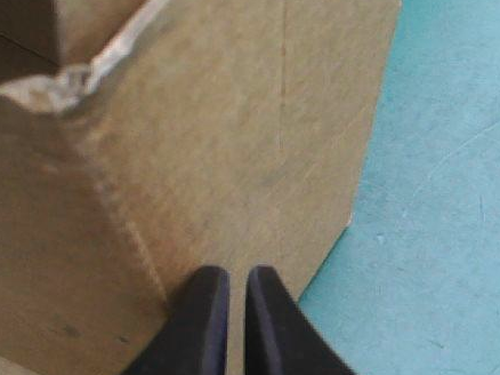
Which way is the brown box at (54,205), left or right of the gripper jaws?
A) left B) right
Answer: A)
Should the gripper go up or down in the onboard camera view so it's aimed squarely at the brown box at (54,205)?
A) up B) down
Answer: A)
